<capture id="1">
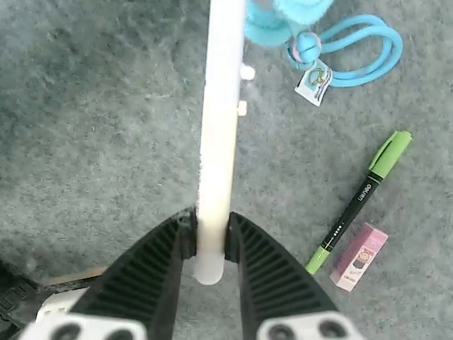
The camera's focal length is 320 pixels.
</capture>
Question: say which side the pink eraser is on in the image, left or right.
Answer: right

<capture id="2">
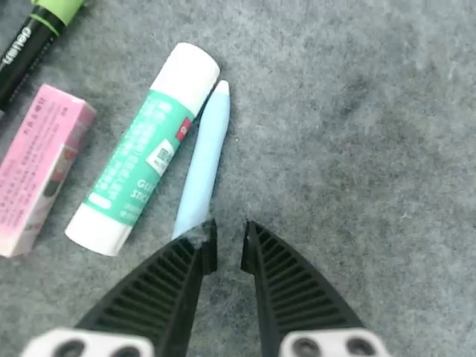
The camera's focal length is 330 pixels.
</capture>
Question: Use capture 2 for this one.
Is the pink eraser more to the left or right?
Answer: left

